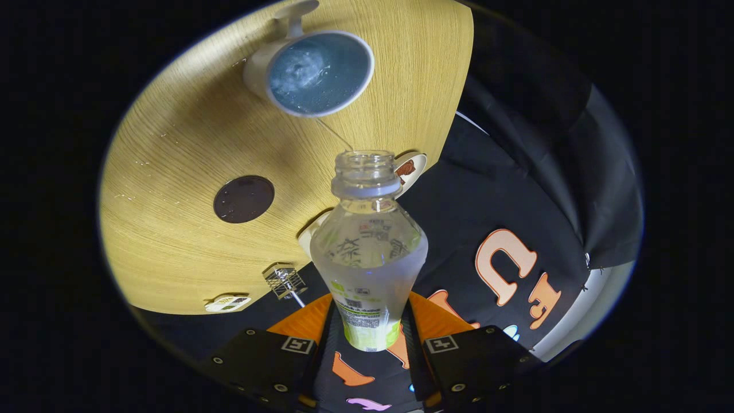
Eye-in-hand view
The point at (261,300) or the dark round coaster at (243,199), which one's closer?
dark round coaster at (243,199)

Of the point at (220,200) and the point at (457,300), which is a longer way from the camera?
point at (457,300)

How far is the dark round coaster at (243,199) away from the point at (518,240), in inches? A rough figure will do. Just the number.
35

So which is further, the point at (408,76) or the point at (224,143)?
point at (408,76)

